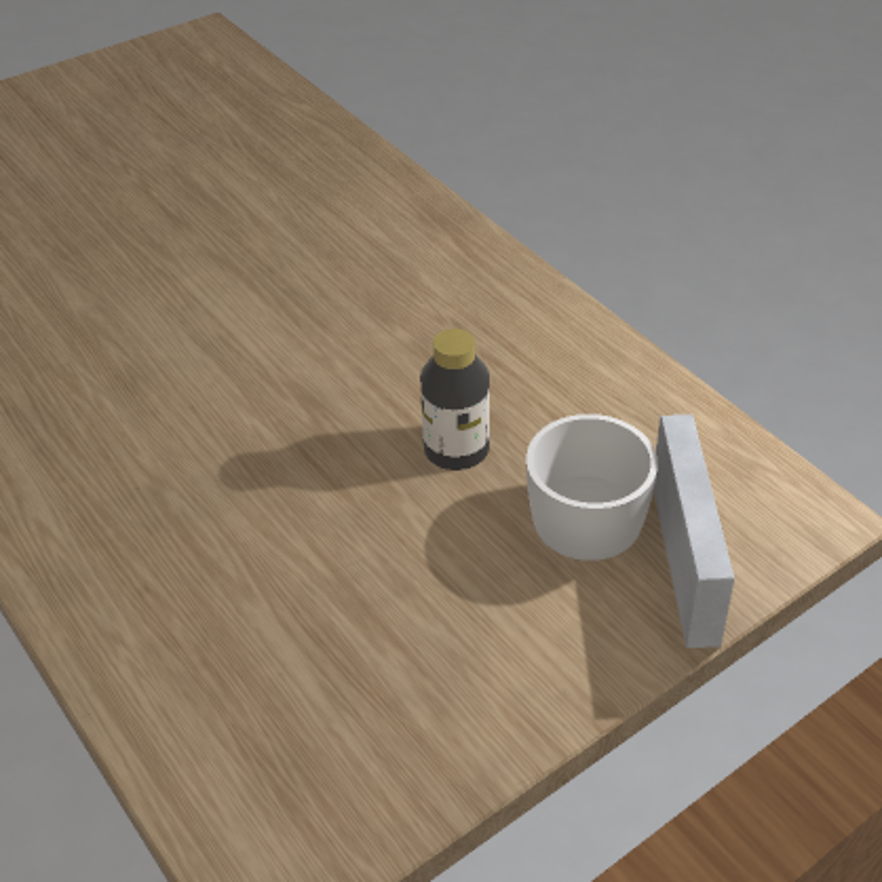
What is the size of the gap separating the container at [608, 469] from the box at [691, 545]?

Around 0.6 centimeters

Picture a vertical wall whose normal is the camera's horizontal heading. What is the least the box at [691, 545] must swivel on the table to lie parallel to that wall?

Around 88 deg

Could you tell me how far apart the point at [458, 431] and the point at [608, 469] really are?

Around 11.5 centimeters

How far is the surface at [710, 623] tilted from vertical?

Around 0 deg

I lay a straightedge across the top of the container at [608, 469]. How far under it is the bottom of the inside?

Around 5.6 centimeters

